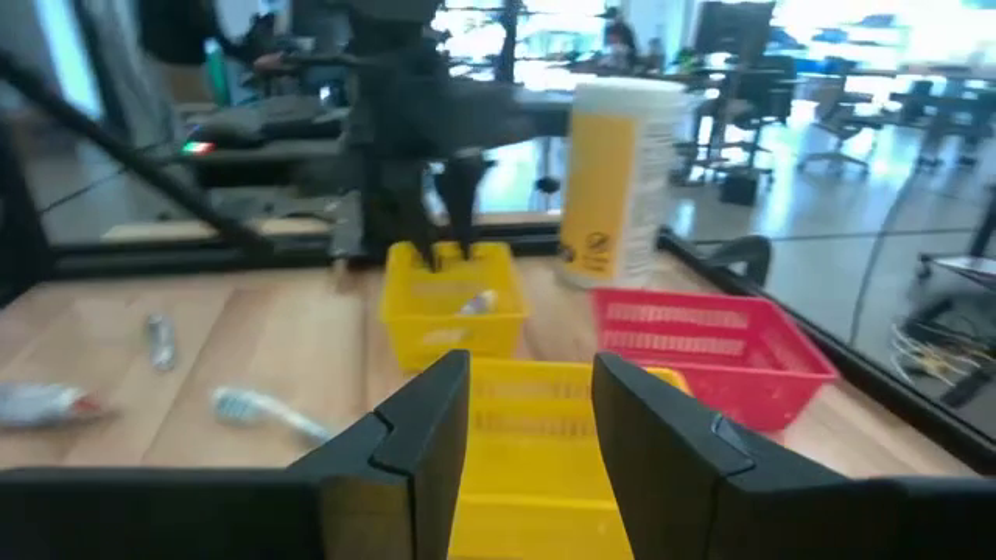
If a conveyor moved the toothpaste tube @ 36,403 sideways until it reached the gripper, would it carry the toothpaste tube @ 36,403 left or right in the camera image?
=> right
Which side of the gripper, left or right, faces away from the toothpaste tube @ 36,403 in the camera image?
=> right
